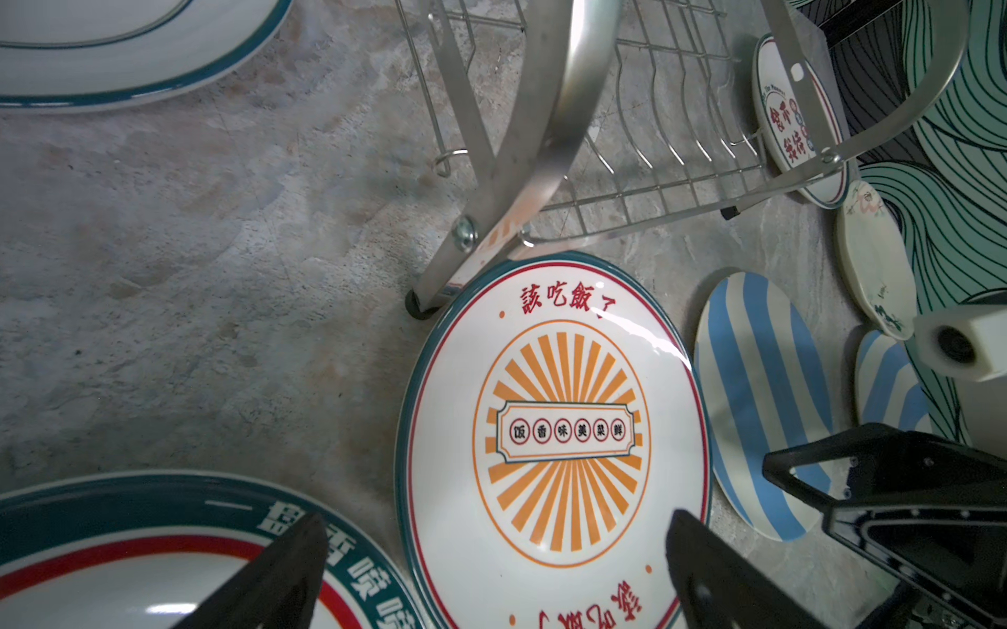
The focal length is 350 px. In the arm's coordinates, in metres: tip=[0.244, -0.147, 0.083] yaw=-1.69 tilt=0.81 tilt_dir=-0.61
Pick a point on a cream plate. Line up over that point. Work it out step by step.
Cream plate: pixel (550, 457)
Going straight down, the gripper lands at: (426, 484)
Gap right in the picture ≈ 0.072 m
Gap up in the picture ≈ 0.005 m
Picture right, in the arm's axes = (cos(yaw), sin(yaw)) = (cos(-1.69), sin(-1.69)) = (-0.119, -0.993)
Picture up, in the arm's axes = (-sin(yaw), cos(yaw)) = (0.993, -0.119)
Move = gap right * picture right + gap up * picture up = 0.072 * (-0.119, -0.993) + 0.005 * (0.993, -0.119) = (-0.004, -0.072) m
Goal = tip + move = (0.244, -0.147) + (-0.004, -0.072) = (0.240, -0.219) m
Distance to move = sqrt((-0.004)^2 + (-0.072)^2) = 0.072 m
Lined up before moving (within 0.02 m)? 0.072 >= 0.02, so no
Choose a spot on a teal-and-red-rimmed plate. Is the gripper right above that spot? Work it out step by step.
Teal-and-red-rimmed plate: pixel (120, 546)
Going straight down, the gripper lands at: (426, 484)
Gap right in the picture ≈ -0.095 m
Gap up in the picture ≈ -0.009 m
Picture right, in the arm's axes = (cos(yaw), sin(yaw)) = (cos(-1.69), sin(-1.69)) = (-0.119, -0.993)
Picture up, in the arm's axes = (-sin(yaw), cos(yaw)) = (0.993, -0.119)
Move = gap right * picture right + gap up * picture up = -0.095 * (-0.119, -0.993) + (-0.009) * (0.993, -0.119) = (0.002, 0.095) m
Goal = tip + move = (0.244, -0.147) + (0.002, 0.095) = (0.246, -0.052) m
Distance to move = sqrt(0.002^2 + 0.095^2) = 0.095 m
Lined up (within 0.02 m)? 0.095 >= 0.02, so no
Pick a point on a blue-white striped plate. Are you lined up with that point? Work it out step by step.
Blue-white striped plate: pixel (757, 365)
Going straight down, the gripper lands at: (426, 484)
Gap right in the picture ≈ 0.298 m
Gap up in the picture ≈ 0.063 m
Picture right, in the arm's axes = (cos(yaw), sin(yaw)) = (cos(-1.69), sin(-1.69)) = (-0.119, -0.993)
Picture up, in the arm's axes = (-sin(yaw), cos(yaw)) = (0.993, -0.119)
Move = gap right * picture right + gap up * picture up = 0.298 * (-0.119, -0.993) + 0.063 * (0.993, -0.119) = (0.027, -0.303) m
Goal = tip + move = (0.244, -0.147) + (0.027, -0.303) = (0.271, -0.450) m
Distance to move = sqrt(0.027^2 + (-0.303)^2) = 0.304 m
Lined up (within 0.02 m)? 0.304 >= 0.02, so no
